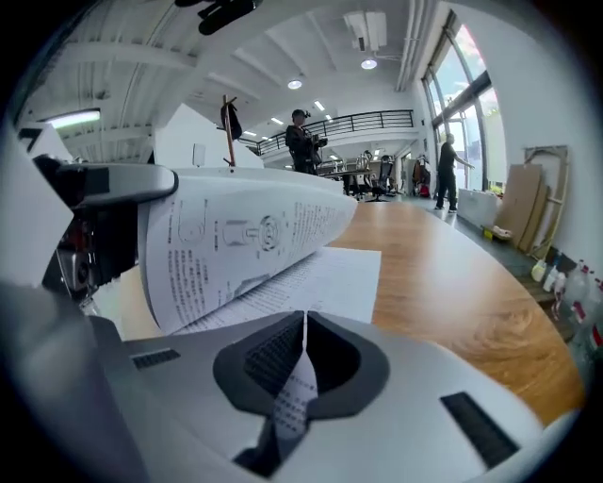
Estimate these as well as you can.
What's the front-to-back distance from the surface at (235, 317) to the surface at (366, 250), relative to the camera? Roughly is fine. Tell me briefly.

Roughly 0.12 m.

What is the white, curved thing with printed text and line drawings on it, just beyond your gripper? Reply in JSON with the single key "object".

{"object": "printed paper page"}

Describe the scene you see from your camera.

My gripper is over a wooden table, close to some printed sheets, one of which is lifted and curled. Beyond the table is a bright, open room with white walls, a high ceiling with lights, a black railing on an upper level and tall windows on the right. People are standing in the background, and flat boards and plastic bottles are along the right side.

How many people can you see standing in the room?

Two people.

Work out how far the surface at (218, 286) is from the camera's viewpoint. Roughly is fine. Tell me briefly.

Around 0.13 m.

What's the length of the vector from the surface at (235, 317) to the raised pages @ (245, 235)? Roughly is fine. Tell me briefly.

About 0.09 m.

